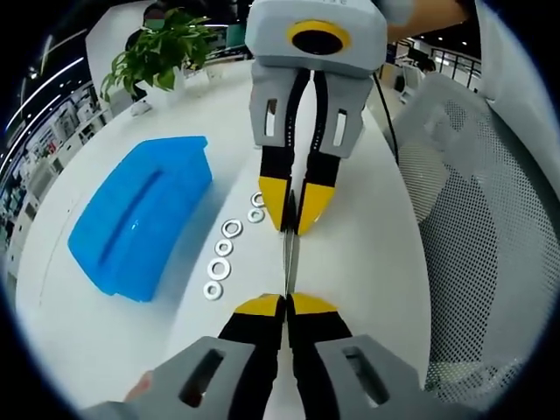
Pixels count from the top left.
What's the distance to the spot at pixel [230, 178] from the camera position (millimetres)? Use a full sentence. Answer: The estimated depth of the spot at pixel [230, 178] from the camera is 205 mm.
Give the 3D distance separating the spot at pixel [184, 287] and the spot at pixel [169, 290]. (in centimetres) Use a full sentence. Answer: The segment joining the spot at pixel [184, 287] and the spot at pixel [169, 290] has a length of 1.6 cm.
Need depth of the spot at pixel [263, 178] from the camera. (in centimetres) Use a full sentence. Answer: Measured from the camera, the spot at pixel [263, 178] is 13.3 cm away.
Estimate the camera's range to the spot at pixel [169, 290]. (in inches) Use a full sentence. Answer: Seen from the camera, the spot at pixel [169, 290] lies at a depth of 4.8 in.
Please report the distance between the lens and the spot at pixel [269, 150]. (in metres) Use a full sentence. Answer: Relative to the camera, the spot at pixel [269, 150] sits at a depth of 0.126 m.
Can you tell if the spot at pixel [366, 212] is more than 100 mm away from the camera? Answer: Yes.
